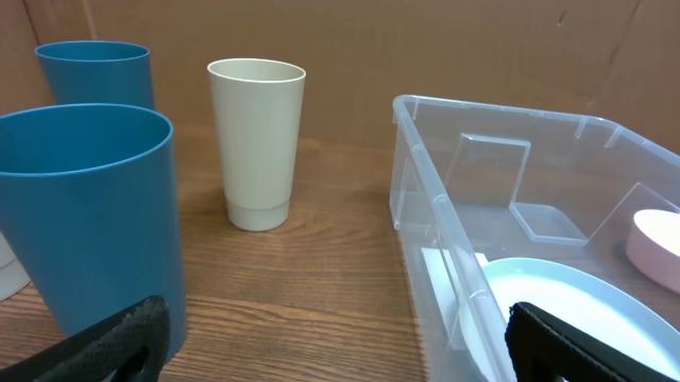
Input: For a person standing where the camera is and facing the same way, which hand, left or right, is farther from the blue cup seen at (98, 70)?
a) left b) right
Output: b
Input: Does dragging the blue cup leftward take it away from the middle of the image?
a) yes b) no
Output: a
